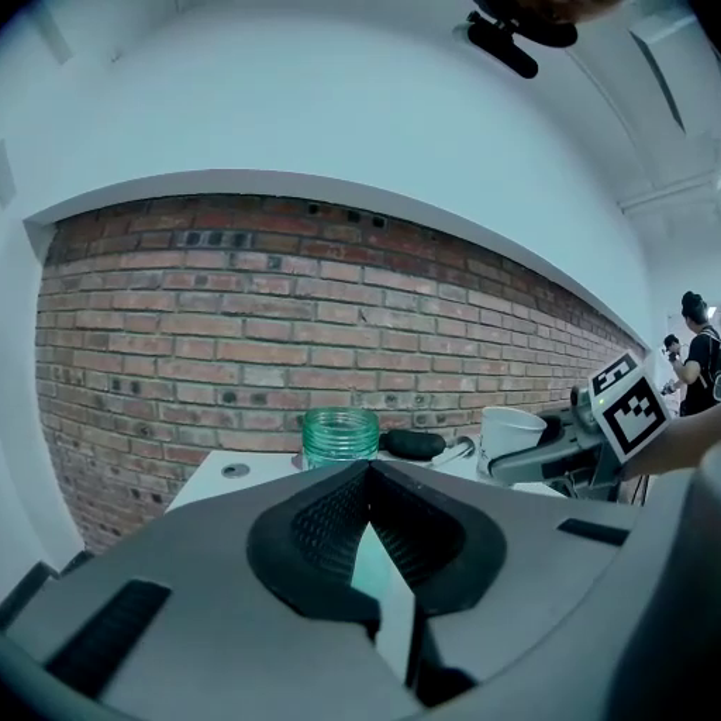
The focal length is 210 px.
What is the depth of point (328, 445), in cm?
14.7
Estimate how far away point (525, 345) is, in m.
0.772
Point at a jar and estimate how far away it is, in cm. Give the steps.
Position in the image: (338, 437)
Edge pixels: (302, 438), (378, 438)
Apparent size = 378 - 302 = 76 px
Physical size ≈ 5.8 cm
Distance = focal length * physical size / apparent size = 210 * 5.8 / 76 = 16.0 cm
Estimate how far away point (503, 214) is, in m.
0.533
